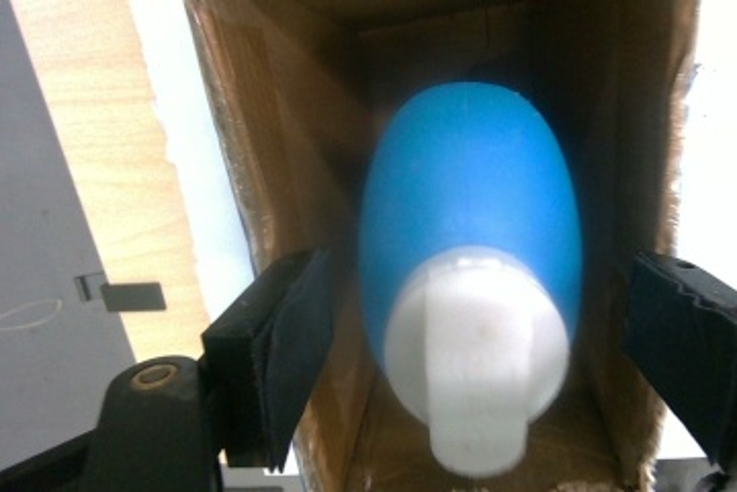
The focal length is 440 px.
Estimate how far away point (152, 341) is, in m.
0.311
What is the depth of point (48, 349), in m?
0.943
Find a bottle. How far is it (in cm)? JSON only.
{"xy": [471, 240], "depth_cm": 7.8}
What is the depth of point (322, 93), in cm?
15.7
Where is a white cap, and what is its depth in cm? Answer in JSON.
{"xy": [475, 343], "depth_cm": 6.9}
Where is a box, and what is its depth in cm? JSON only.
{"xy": [316, 64], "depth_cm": 15.3}
